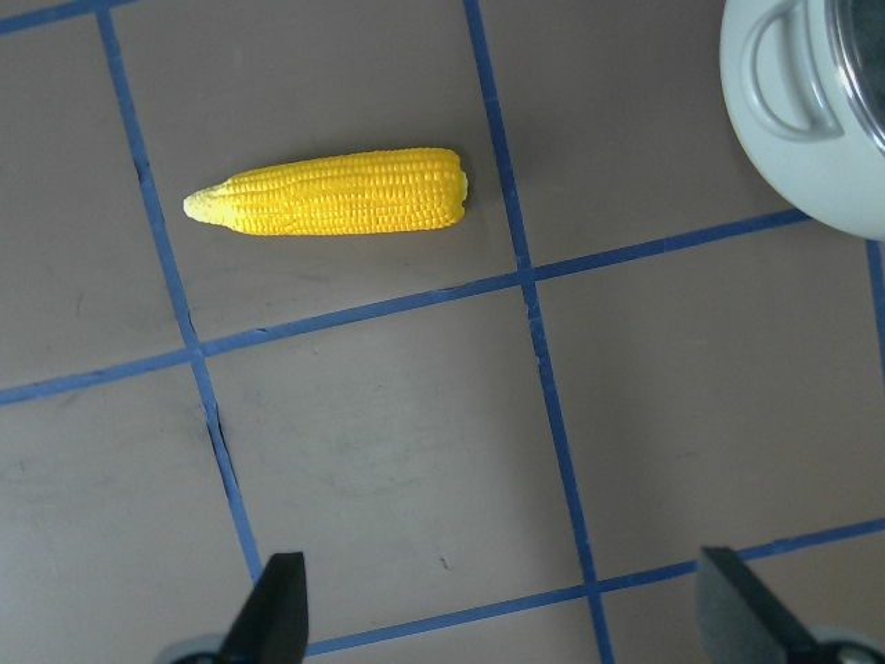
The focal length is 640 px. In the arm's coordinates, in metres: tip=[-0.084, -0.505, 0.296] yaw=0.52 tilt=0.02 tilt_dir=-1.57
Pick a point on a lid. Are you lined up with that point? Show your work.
Lid: at (855, 20)
Going straight down, the gripper lands at: (467, 365)
Offset right in the picture ≈ 0.182 m
Offset up in the picture ≈ 0.186 m
Picture right, in the arm's axes = (cos(yaw), sin(yaw)) = (cos(0.52), sin(0.52)) = (0.868, 0.497)
Picture up, in the arm's axes = (-sin(yaw), cos(yaw)) = (-0.497, 0.868)
Move = offset right · picture right + offset up · picture up = 0.182 · (0.868, 0.497) + 0.186 · (-0.497, 0.868) = (0.066, 0.252) m
Target = tip + move = (-0.084, -0.505) + (0.066, 0.252) = (-0.018, -0.253) m
Distance to move = √(0.066² + 0.252²) = 0.260 m
Lined up (within 0.02 m)? 0.260 ≥ 0.02, so no
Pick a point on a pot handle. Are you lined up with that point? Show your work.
Pot handle: at (824, 127)
Going straight down, the gripper lands at: (467, 365)
Offset right in the picture ≈ 0.176 m
Offset up in the picture ≈ 0.138 m
Picture right, in the arm's axes = (cos(yaw), sin(yaw)) = (cos(0.52), sin(0.52)) = (0.868, 0.497)
Picture up, in the arm's axes = (-sin(yaw), cos(yaw)) = (-0.497, 0.868)
Move = offset right · picture right + offset up · picture up = 0.176 · (0.868, 0.497) + 0.138 · (-0.497, 0.868) = (0.084, 0.207) m
Target = tip + move = (-0.084, -0.505) + (0.084, 0.207) = (0.000, -0.298) m
Distance to move = √(0.084² + 0.207²) = 0.223 m
Lined up (within 0.02 m)? 0.223 ≥ 0.02, so no
